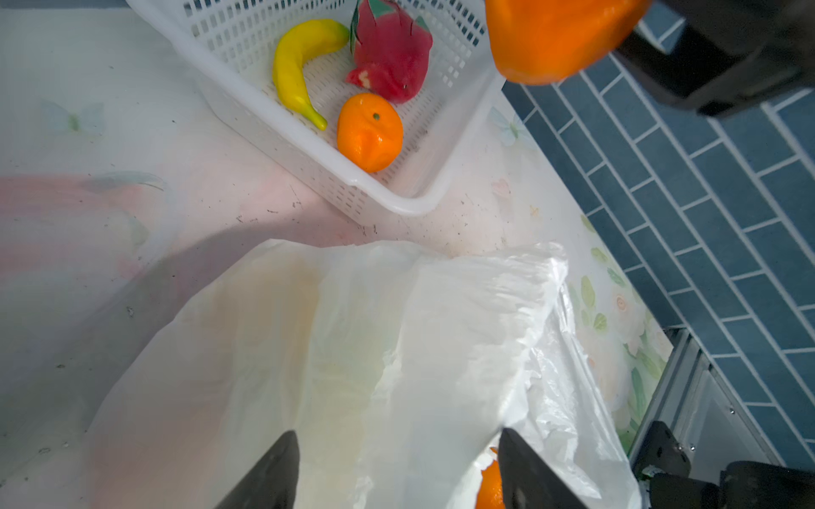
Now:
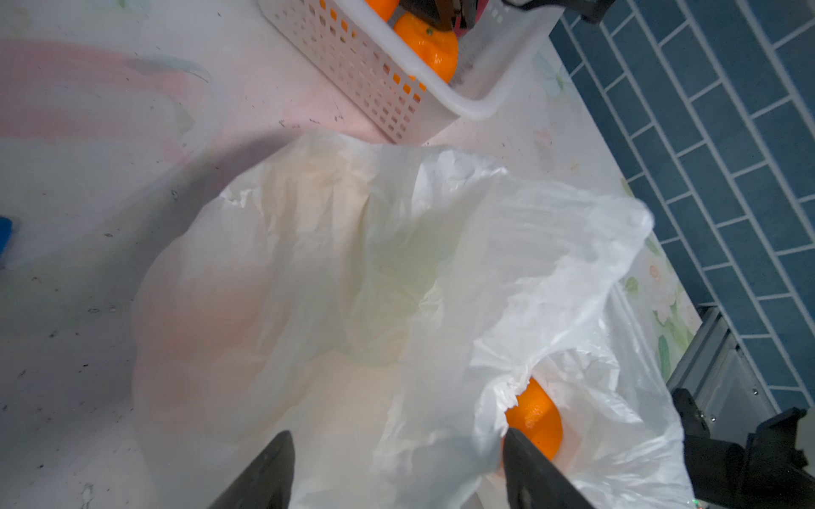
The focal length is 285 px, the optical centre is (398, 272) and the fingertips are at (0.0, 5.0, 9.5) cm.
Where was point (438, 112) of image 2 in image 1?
[385, 206]
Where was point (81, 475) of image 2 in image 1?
out of view
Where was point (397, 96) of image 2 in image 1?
[346, 192]
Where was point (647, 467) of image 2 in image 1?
out of view
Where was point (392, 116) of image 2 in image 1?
[346, 202]
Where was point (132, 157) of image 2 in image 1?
[85, 280]
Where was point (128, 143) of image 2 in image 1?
[80, 267]
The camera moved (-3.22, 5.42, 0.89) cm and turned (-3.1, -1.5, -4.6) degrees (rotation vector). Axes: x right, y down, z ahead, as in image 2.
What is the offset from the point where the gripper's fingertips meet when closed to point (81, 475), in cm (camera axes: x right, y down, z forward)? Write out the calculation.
In image 1: out of view, so can't triangulate
Depth by eye ≈ 16.3 cm
Right of the camera ≈ -18.3 cm
Down from the camera ≈ 10.9 cm
Offset = (right, down, depth) - fingertips = (-18.3, 10.9, 16.3) - (0.0, 5.0, 9.5) = (-18.3, 5.9, 6.8) cm
Is that point where the fingertips would close? no
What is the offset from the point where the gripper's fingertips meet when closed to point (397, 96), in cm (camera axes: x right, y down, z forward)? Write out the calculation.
In image 1: (346, 192)
Lens distortion: small, but non-square pixels can throw off triangulation
Depth by eye ≈ 24.1 cm
Right of the camera ≈ -0.1 cm
Down from the camera ≈ -13.9 cm
Offset = (right, down, depth) - fingertips = (-0.1, -13.9, 24.1) - (0.0, 5.0, 9.5) = (-0.1, -18.9, 14.6) cm
Is that point where the fingertips would close? no
